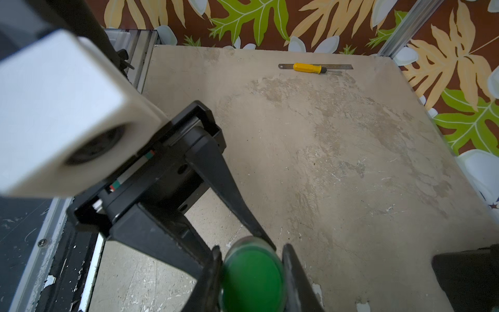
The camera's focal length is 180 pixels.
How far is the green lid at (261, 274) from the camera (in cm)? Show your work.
Physical size ≈ 2.7 cm
Endpoints: (222, 274), (283, 274)
Size in the image = 283 - 222 = 61 px
Depth = focal length * physical size / size in the image = 180 * 2.7 / 61 = 8.0 cm
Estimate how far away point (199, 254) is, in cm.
10.6
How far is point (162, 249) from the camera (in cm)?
9.6
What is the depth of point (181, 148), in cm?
11.0
